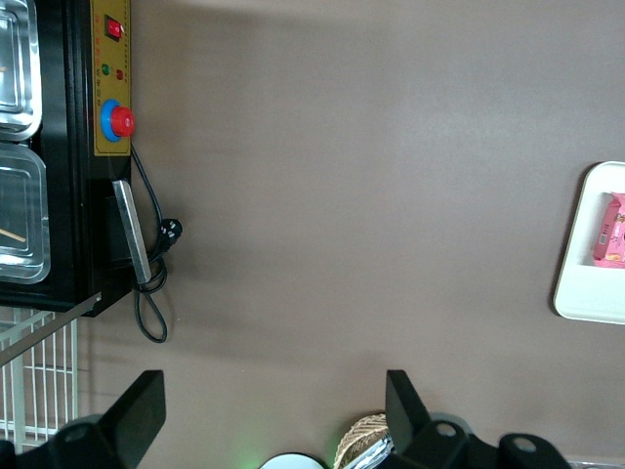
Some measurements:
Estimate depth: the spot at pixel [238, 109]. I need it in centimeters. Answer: 58.5
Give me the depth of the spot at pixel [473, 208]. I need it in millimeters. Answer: 600
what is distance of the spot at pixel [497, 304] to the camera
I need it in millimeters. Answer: 633
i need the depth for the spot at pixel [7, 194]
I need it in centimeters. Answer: 47.3
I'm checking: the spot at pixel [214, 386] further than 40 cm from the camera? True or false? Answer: true
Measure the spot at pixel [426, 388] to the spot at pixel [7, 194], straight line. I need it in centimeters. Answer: 69.4
